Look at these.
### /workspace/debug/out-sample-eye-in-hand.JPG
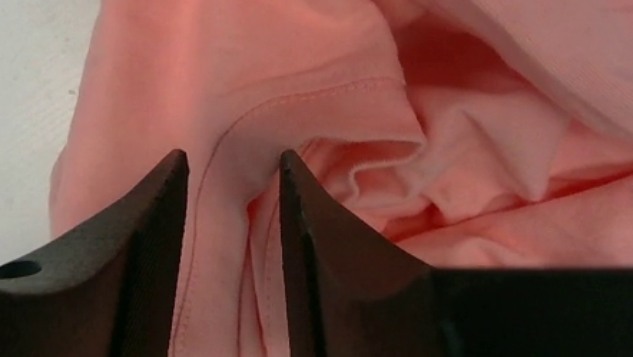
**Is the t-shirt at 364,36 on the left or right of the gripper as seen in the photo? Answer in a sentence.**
The t-shirt at 364,36 is positioned to the gripper's right.

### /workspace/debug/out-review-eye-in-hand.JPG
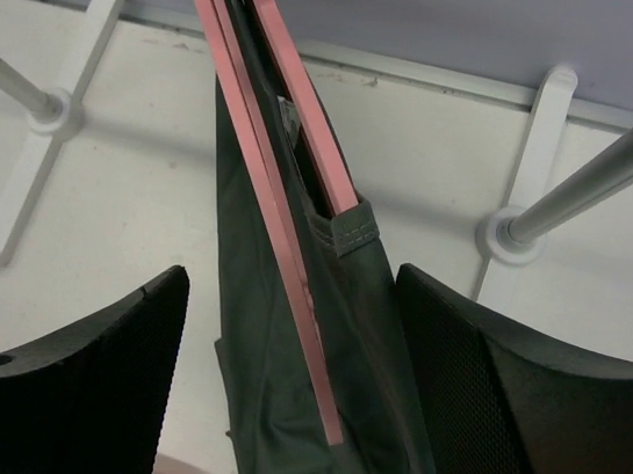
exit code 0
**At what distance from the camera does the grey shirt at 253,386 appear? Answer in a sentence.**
The grey shirt at 253,386 sits 43.0 cm from the camera.

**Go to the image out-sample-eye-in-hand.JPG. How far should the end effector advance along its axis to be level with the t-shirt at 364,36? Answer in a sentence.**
The forward distance from the fingertips along the tool axis to the t-shirt at 364,36 is 3.9 cm.

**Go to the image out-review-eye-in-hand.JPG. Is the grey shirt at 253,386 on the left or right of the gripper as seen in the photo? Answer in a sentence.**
To center on the grey shirt at 253,386, the arm must translate left.

